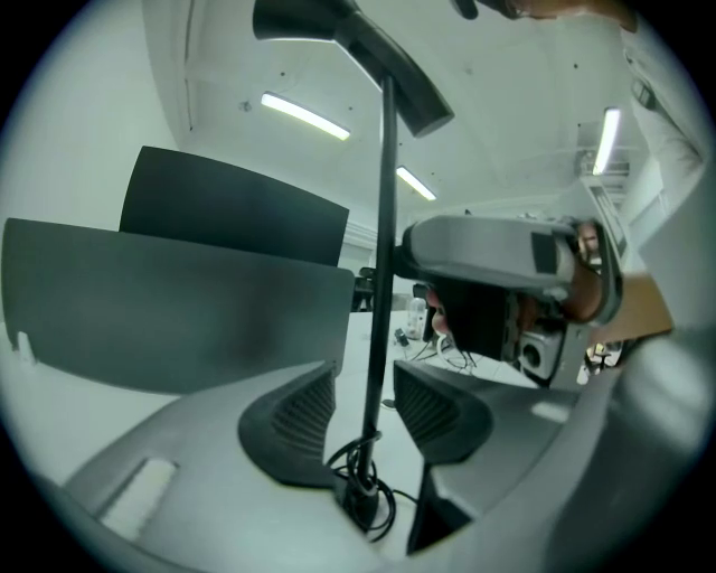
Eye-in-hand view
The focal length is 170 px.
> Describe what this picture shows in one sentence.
A wide-angle view from a gripper shows its two dark ridged fingers on either side of a thin black pole, with dark panels, a white surface, another grey device and lit ceiling lights beyond.
> Depth reading at the spot at (424, 339) (m)? Answer in a sentence.
The spot at (424, 339) is at a depth of 0.6 m.
> Of the spot at (307, 188) and the spot at (357, 203), which lies nearer to the camera? Answer in a sentence.
Comparing how far the spot at (307, 188) and the spot at (357, 203) are from the camera, the nearer is the spot at (307, 188).
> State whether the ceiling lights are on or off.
The ceiling lights are on.
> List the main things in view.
Gripper fingers, black pole, cable, dark panels, grey device, ceiling lights
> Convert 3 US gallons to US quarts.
3 US gallons is equal to 12 US quarts.
> What is the depth separation between the spot at (242, 346) and the spot at (339, 178), the farther of the two (m)? Answer in a sentence.
Depth-wise, the spot at (339, 178) exceeds the spot at (242, 346) by 3.1 m.
> How far off is the lamp pole at (384, 224) from whoever took this picture (m)? Answer in a sentence.
The lamp pole at (384, 224) appears at a camera distance of 0.1 m.
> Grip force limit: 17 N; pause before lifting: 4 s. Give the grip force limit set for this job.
17 N
